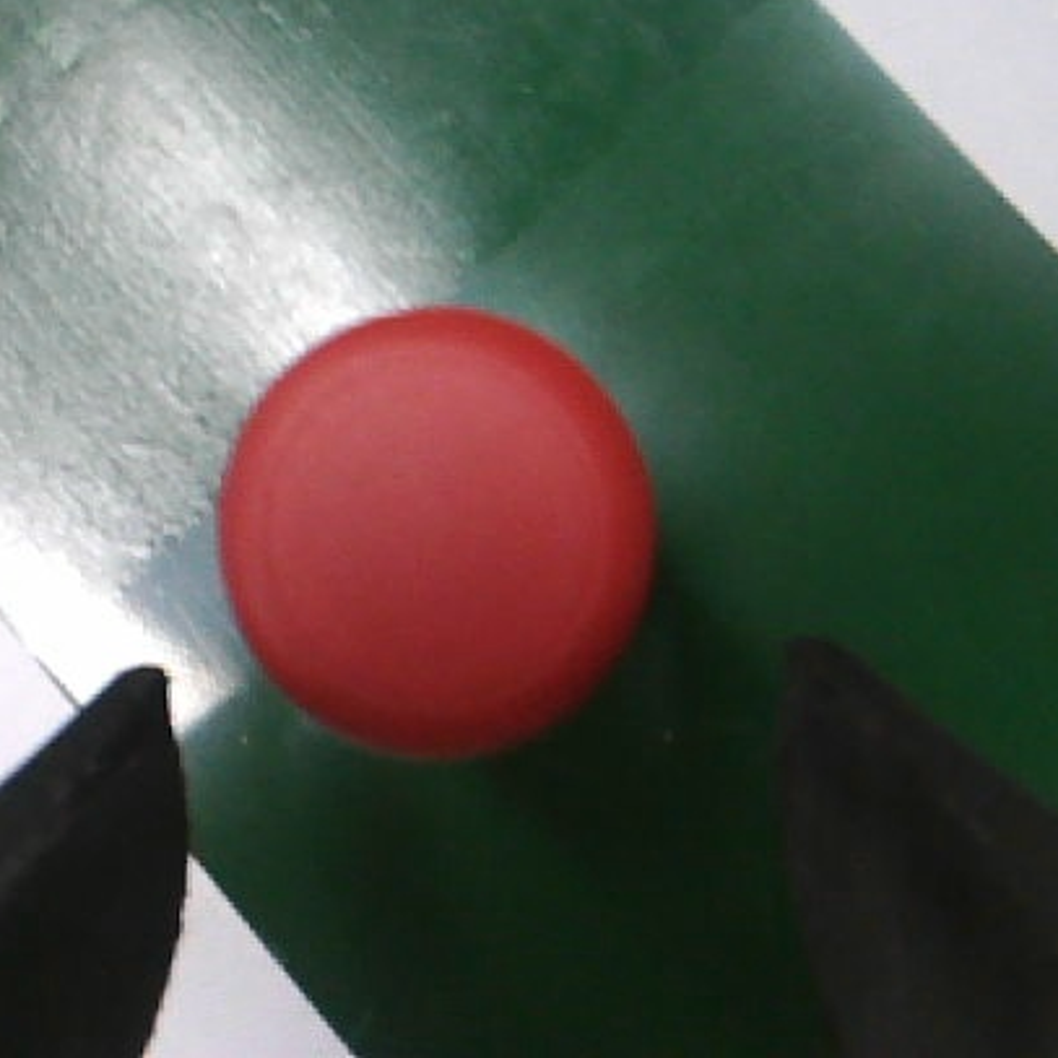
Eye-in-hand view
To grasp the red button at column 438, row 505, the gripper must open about 4.1 cm.
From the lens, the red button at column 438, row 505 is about 12.0 cm away.
